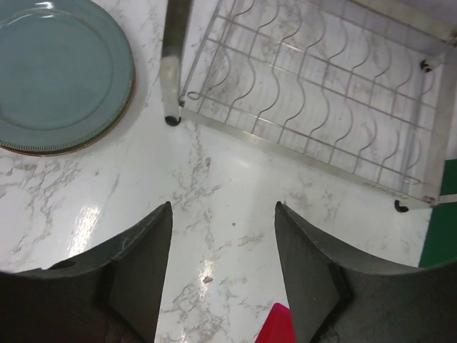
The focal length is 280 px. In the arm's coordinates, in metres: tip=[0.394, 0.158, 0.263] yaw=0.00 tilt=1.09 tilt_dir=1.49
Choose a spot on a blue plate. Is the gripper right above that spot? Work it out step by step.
Blue plate: at (67, 69)
Going straight down, the gripper lands at: (198, 224)
Error right in the image ≈ -0.185 m
Error up in the image ≈ 0.210 m
Image right, in the arm's axes = (cos(yaw), sin(yaw)) = (cos(0.00), sin(0.00)) = (1.000, 0.000)
Image up, in the arm's axes = (-sin(yaw), cos(yaw)) = (0.000, 1.000)
Move = error right · image right + error up · image up = -0.185 · (1.000, 0.000) + 0.210 · (0.000, 1.000) = (-0.185, 0.210) m
Target = tip + move = (0.394, 0.158) + (-0.185, 0.210) = (0.209, 0.368) m
Distance to move = √((-0.185)² + 0.210²) = 0.280 m
Lined up (within 0.02 m)? 0.280 ≥ 0.02, so no
